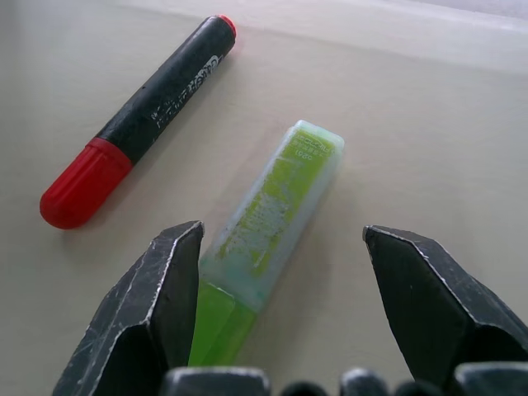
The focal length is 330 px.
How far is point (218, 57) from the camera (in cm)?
16.0
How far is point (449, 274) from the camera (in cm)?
6.7
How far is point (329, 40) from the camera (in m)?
0.18
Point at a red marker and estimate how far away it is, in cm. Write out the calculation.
Position in the image: (116, 148)
Opposite edges: (123, 107), (157, 137)
Size in the image = sqrt((157 - 123)**2 + (137 - 107)**2) = 45 px
Physical size ~ 1.8 cm
Distance = focal length * physical size / size in the image = 330 * 1.8 / 45 = 13.2 cm
